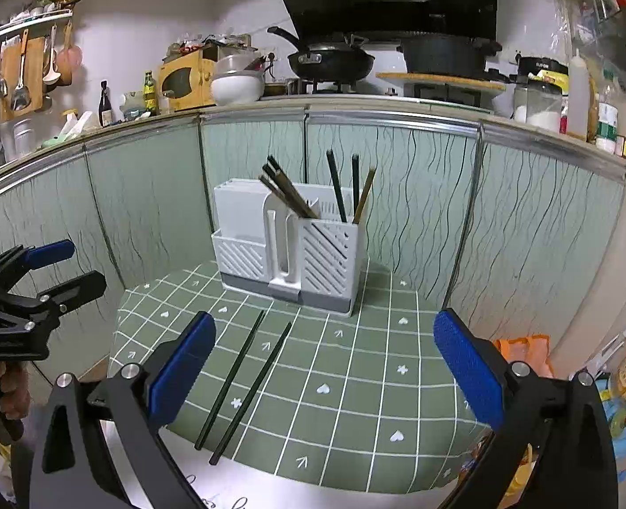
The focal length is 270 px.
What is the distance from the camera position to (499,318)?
2.056 feet

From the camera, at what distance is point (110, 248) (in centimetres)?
68.2

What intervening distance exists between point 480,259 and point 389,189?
296 mm

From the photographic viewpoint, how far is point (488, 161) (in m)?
0.480

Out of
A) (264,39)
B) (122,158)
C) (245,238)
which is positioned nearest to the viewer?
(245,238)

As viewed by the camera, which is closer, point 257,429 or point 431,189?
point 257,429

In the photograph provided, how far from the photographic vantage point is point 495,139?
45.1 cm

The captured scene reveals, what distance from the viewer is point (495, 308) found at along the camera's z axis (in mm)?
622

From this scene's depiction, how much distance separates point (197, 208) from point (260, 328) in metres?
0.746

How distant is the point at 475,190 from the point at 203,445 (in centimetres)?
68.0

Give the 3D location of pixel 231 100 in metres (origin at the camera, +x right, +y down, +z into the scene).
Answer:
(-0.272, -0.497, 0.757)

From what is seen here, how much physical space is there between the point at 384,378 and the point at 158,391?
1.043ft

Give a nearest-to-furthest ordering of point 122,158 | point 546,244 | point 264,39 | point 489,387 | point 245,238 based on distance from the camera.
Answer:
point 489,387, point 245,238, point 546,244, point 122,158, point 264,39

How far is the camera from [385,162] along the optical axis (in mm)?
621

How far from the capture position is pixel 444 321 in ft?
0.342

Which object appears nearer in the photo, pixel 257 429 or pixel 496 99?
pixel 257 429

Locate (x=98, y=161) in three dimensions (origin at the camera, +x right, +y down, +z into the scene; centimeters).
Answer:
(-62.3, -25.6, 56.8)

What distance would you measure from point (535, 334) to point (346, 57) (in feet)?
3.499

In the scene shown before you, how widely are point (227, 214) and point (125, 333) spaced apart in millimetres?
275

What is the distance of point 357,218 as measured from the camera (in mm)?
334

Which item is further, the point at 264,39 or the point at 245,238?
the point at 264,39

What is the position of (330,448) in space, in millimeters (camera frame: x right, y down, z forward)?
(16, 214, 245)

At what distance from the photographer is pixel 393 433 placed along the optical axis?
253 mm
